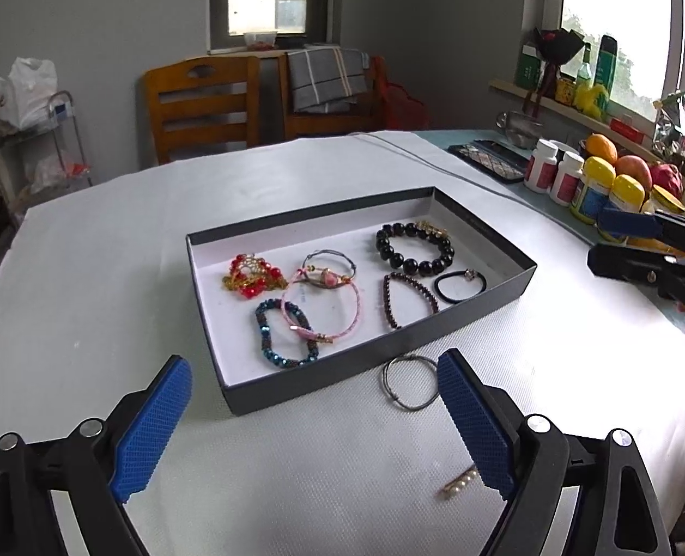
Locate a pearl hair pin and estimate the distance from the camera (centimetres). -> (x=460, y=484), 17.5 cm
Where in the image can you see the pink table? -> No pink table in this image
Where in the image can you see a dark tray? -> (x=370, y=362)
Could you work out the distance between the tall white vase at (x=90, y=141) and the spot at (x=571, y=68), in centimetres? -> Not visible
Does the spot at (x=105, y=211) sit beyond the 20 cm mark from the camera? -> Yes
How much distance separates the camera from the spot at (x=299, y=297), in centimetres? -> Approx. 29.1 cm
